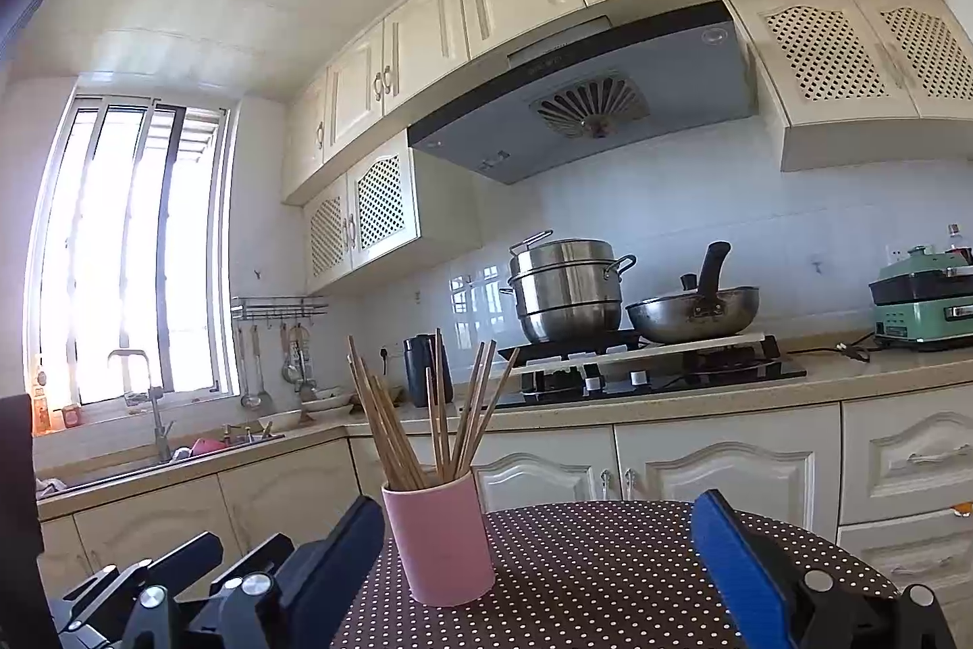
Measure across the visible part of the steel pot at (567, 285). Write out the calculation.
Physical span ≈ 26.1 cm
Edges: (551, 341), (577, 239)
Apparent span = √((577 − 551)² + (341 − 239)²) = 105 px
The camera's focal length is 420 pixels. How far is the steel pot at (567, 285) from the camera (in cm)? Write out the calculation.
Distance from the camera = focal length × physical span / apparent span = 420 × 26.1 / 105 = 104.4 cm
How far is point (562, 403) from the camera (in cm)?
84.6
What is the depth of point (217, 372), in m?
1.31
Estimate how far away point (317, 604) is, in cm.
6.9
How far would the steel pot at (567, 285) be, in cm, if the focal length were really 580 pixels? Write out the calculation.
Distance from the camera = focal length × physical span / apparent span = 580 × 26.1 / 105 = 144.2 cm
